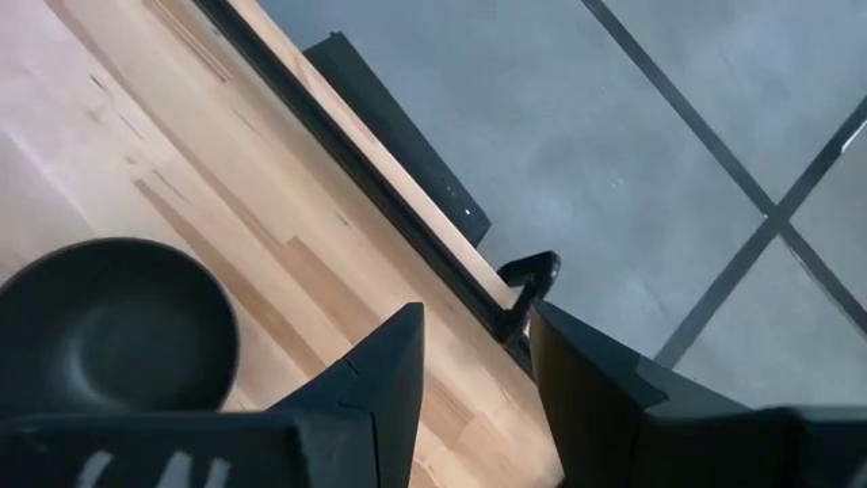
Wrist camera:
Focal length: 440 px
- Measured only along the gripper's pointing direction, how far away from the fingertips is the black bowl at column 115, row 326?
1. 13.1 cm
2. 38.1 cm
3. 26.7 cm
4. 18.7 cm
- 4. 18.7 cm
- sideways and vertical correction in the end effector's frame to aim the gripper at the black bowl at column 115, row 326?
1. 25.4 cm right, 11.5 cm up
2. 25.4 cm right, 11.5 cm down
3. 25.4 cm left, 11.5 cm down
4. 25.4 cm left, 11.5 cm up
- 3. 25.4 cm left, 11.5 cm down
